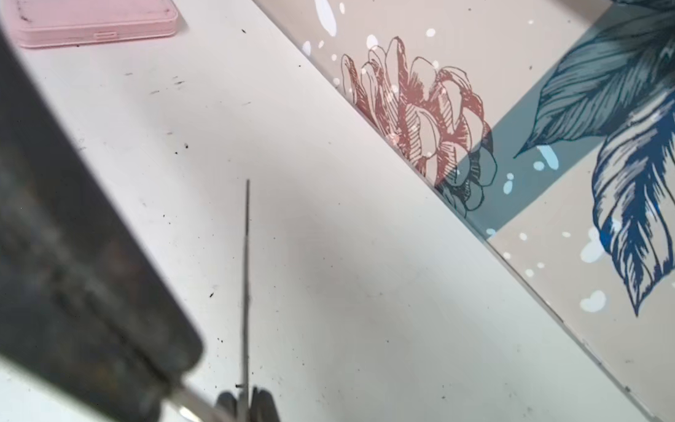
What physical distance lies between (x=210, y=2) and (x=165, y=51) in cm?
14.9

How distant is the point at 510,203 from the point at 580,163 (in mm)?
83

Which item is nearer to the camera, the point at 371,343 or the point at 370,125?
the point at 371,343

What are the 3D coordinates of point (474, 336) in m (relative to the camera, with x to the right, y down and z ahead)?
(0.131, 0.117, 0.475)

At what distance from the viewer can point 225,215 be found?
412 millimetres

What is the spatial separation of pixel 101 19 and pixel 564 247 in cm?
60.3

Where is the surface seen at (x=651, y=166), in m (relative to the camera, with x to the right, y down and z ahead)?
(0.291, -0.043, 0.475)

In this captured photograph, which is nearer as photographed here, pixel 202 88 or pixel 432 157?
pixel 202 88

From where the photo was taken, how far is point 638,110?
46.3 cm

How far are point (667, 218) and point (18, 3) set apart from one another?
0.719m

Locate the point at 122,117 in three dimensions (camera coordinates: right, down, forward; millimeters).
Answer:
(-238, -97, 415)

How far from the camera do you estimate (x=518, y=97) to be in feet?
1.704

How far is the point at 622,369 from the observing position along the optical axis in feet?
1.829

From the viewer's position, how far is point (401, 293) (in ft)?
1.519

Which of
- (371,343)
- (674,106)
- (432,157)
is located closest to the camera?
(371,343)

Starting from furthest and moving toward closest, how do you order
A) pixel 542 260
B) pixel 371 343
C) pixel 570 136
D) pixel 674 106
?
1. pixel 542 260
2. pixel 570 136
3. pixel 674 106
4. pixel 371 343

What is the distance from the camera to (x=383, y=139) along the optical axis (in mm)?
638

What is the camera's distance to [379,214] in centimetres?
51.1

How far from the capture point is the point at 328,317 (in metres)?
0.407

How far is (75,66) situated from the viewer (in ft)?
1.380

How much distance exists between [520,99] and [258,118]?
29.9cm

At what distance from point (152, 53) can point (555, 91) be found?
0.467m

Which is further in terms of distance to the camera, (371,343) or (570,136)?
(570,136)
